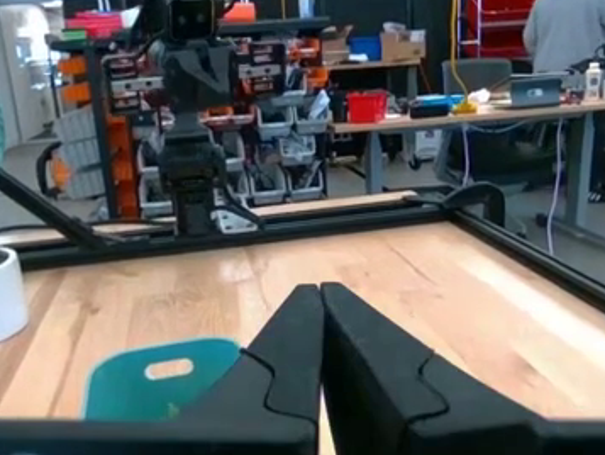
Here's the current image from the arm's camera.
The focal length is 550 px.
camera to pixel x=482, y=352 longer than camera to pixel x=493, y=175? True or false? false
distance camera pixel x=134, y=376 39.0cm
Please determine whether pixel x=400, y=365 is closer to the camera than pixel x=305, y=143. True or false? true
